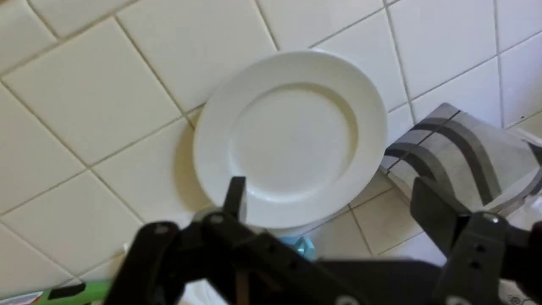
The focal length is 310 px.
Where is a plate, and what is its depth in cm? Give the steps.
Pixel: (290, 129)
Edge pixels: (199, 181), (380, 98)
Apparent size = √((380 - 199)² + (181 - 98)²) = 199 px
Actual size ≈ 20.9 cm
Distance from the camera = focal length × actual size / apparent size = 310 × 20.9 / 199 = 32.6 cm
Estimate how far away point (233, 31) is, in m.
0.281
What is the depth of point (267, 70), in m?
0.300
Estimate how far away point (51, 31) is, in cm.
25.2
